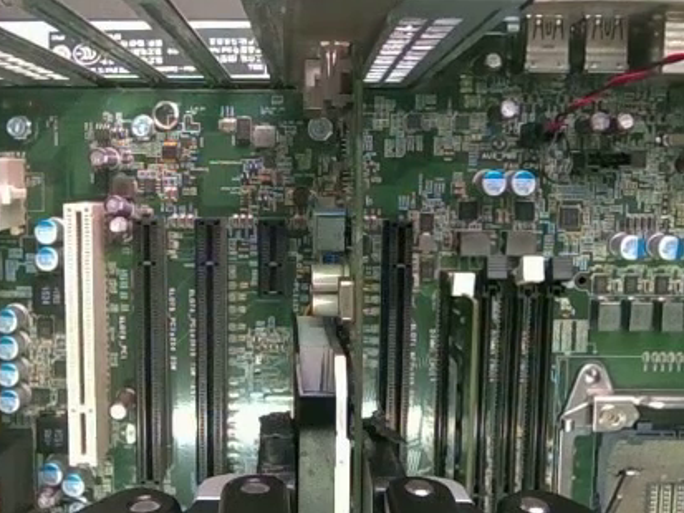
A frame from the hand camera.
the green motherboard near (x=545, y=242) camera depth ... 22.2 centimeters
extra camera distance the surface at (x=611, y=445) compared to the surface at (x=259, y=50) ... 7.3 centimeters
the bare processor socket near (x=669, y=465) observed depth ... 23.2 centimeters
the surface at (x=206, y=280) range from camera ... 21.6 centimeters
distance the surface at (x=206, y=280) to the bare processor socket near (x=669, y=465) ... 17.0 centimeters
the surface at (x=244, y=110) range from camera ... 21.2 centimeters
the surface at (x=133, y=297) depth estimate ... 21.6 centimeters
